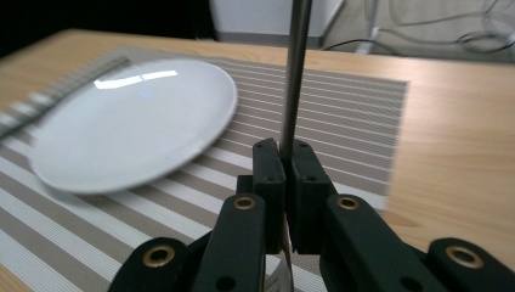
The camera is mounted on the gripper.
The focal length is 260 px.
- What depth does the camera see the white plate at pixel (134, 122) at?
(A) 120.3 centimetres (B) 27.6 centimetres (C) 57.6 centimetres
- B
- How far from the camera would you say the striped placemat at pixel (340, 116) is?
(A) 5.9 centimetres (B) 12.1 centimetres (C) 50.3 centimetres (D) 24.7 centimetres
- D
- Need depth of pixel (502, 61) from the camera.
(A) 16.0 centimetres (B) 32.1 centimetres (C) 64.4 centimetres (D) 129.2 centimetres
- D
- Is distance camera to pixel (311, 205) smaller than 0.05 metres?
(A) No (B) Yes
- A
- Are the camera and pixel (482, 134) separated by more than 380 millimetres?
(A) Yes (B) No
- B
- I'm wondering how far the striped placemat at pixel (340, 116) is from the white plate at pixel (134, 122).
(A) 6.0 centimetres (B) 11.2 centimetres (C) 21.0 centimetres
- C
